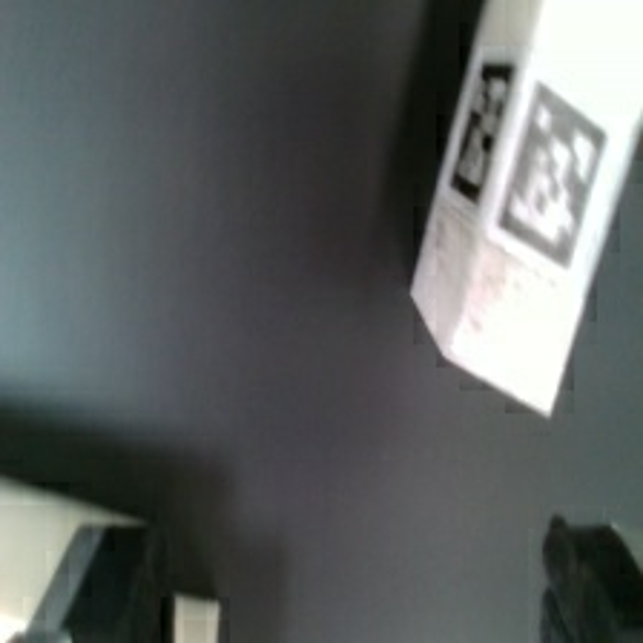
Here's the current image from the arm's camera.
Tell me the distance between the camera and the tagged leg located at (518, 202). (Unit: mm) Reply in plain English.
Somewhere near 105 mm.

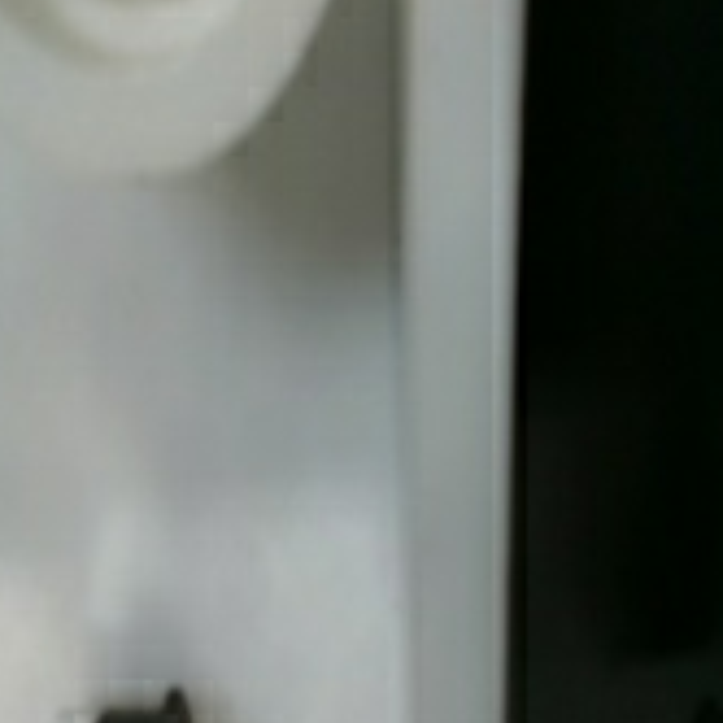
Tell me the distance between the camera and the white panel located at (163, 437). (Unit: mm) Reply in plain English.
Somewhere near 83 mm.

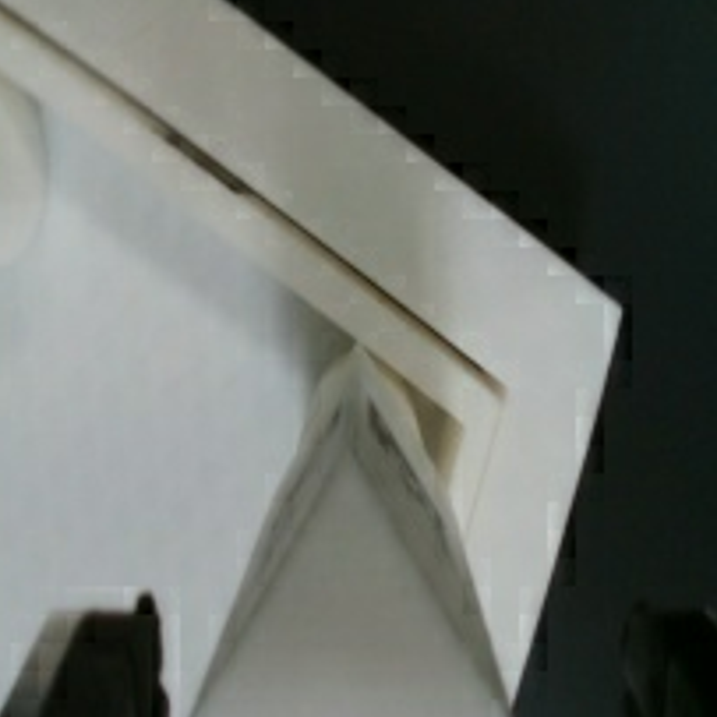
Tell me the distance between the camera and the leg located at (362, 549). (Unit: mm) Reply in plain English.
Somewhere near 69 mm.

